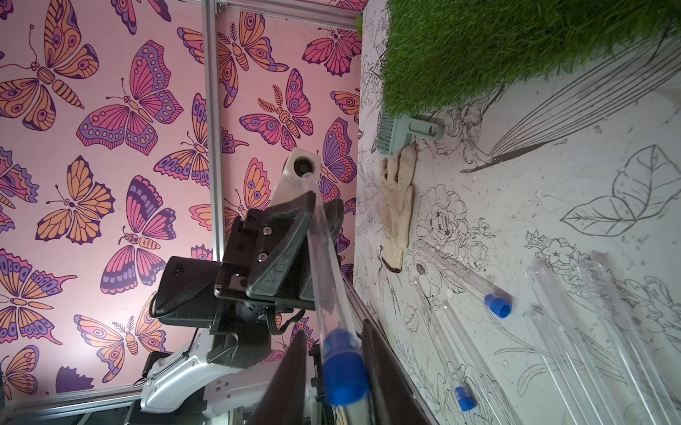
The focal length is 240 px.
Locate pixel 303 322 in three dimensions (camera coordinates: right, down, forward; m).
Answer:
(-0.107, 0.362, 0.808)

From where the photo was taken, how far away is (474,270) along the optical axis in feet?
0.90

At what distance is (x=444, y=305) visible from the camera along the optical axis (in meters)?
0.32

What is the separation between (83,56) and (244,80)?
36.6 cm

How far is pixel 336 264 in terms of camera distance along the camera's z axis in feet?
0.41

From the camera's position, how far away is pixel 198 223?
692mm

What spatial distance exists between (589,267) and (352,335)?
190mm

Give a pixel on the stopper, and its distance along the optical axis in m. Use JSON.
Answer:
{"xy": [345, 375], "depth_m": 0.081}

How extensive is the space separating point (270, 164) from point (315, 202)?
59.9 centimetres

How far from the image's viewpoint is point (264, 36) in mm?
655

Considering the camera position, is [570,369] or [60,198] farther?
[60,198]

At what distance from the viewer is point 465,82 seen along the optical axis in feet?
0.82

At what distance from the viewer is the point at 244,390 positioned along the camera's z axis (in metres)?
0.41

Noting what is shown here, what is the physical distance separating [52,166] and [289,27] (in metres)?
0.69

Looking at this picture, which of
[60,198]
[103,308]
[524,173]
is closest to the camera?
[524,173]

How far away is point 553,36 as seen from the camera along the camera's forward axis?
0.17 m

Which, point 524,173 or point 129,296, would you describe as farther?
point 129,296

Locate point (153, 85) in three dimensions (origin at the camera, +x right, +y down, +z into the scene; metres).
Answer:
(-0.467, -0.295, 0.616)
